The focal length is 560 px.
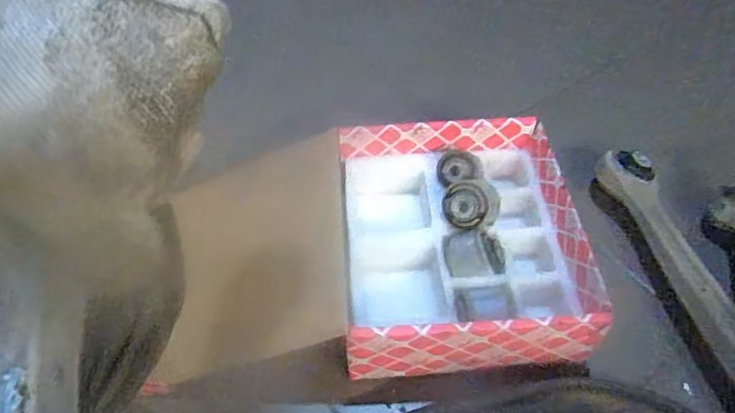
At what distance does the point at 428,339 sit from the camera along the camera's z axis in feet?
1.48

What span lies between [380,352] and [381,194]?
0.22 metres

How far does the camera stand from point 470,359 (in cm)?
48.9

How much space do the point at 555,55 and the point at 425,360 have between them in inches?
45.40

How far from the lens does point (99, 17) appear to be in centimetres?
12.9

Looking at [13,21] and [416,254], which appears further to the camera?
[416,254]

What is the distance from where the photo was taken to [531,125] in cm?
60.1

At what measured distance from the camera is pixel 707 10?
48.28 inches

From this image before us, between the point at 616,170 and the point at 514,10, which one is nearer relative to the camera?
the point at 616,170

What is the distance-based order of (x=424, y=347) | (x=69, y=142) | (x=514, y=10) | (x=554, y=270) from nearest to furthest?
(x=69, y=142) → (x=424, y=347) → (x=554, y=270) → (x=514, y=10)

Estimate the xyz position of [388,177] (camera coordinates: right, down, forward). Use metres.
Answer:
(0.024, -0.032, 0.634)

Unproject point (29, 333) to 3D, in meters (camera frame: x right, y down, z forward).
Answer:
(-0.078, 0.029, 0.129)

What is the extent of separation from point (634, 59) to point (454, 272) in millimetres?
1075

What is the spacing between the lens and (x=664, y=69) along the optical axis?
1.31 metres

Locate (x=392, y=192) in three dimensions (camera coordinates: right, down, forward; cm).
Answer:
(2.8, -1.6, 63.5)

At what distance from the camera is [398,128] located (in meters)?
0.59

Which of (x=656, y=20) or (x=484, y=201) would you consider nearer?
(x=484, y=201)

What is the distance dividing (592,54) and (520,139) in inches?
36.59

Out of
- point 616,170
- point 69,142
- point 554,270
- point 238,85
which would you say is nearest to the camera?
point 69,142

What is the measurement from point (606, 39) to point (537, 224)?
100.9 cm

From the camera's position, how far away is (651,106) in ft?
4.43

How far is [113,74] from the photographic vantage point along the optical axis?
0.418 ft
